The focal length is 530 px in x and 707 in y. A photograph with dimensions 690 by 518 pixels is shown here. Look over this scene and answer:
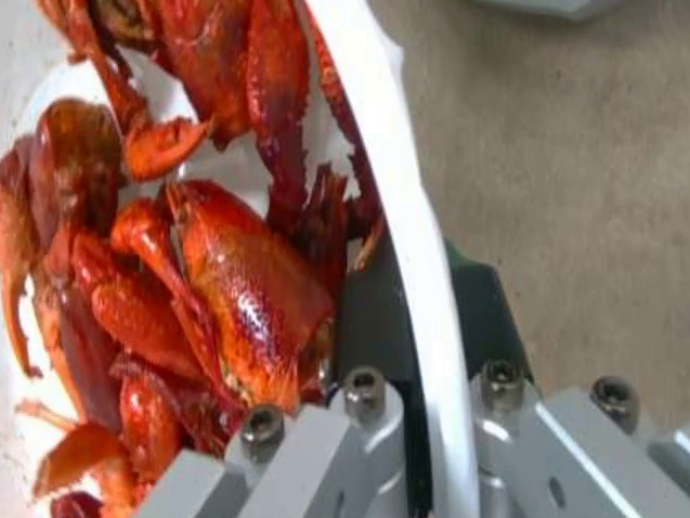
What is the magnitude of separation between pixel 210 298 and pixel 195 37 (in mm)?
51

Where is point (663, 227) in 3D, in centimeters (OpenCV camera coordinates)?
(43.6, -3.3, 71.1)

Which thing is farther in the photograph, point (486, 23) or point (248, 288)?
point (486, 23)

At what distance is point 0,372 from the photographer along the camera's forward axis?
0.684ft

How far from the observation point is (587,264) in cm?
76.9

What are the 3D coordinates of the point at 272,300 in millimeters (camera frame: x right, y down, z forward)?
(-19, 8, 139)

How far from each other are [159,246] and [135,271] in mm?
14

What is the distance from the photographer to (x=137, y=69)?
16.6 centimetres

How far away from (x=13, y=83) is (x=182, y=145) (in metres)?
0.082

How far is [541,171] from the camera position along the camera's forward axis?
0.785 metres

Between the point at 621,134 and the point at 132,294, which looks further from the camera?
the point at 621,134

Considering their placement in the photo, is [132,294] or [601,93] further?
[601,93]

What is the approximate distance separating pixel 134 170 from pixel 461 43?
2.414 feet

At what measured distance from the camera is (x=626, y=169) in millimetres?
726

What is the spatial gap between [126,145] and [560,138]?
71.9 centimetres

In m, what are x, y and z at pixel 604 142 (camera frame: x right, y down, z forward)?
(0.369, -0.124, 0.735)

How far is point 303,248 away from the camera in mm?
151

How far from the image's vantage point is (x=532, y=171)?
2.597 ft

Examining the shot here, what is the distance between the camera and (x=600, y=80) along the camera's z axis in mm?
727

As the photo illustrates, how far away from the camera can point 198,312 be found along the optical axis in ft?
0.482

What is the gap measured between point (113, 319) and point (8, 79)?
8.5 cm
